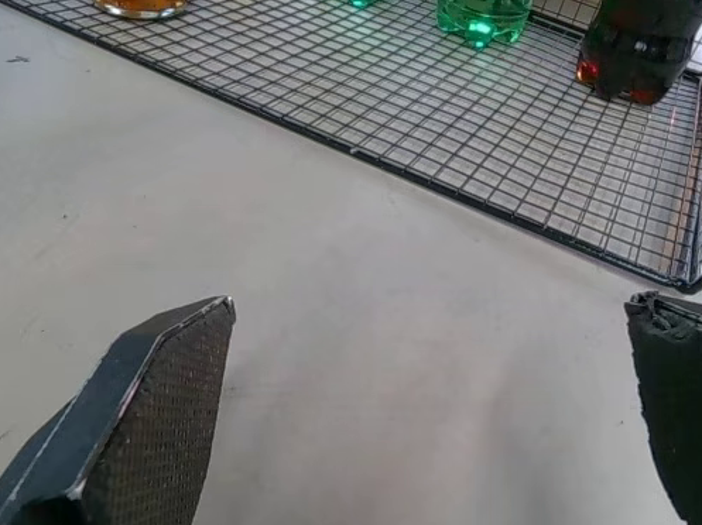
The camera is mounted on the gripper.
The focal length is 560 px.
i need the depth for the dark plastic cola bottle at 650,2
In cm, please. 29 cm
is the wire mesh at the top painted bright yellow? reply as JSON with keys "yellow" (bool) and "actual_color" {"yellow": false, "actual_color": "black"}
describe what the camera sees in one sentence Two dark gripper fingers over a pale grey surface, with a black wire mesh rack or basket behind them holding the bottoms of green, dark and amber containers.
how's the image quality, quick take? Well lit, slightly soft
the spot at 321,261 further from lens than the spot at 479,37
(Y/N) N
